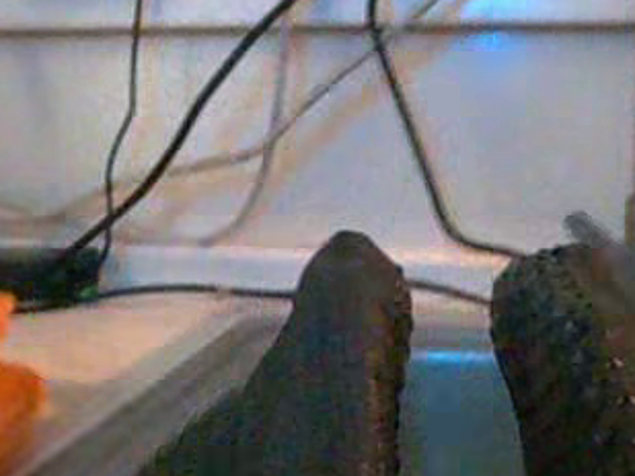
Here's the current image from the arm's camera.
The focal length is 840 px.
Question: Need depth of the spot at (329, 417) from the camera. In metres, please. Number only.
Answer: 0.068

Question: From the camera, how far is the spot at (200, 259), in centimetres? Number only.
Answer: 62.8

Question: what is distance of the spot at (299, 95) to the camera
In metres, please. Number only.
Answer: 0.576

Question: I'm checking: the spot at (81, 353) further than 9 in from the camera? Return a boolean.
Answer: true

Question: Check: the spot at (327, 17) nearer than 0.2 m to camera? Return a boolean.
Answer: false

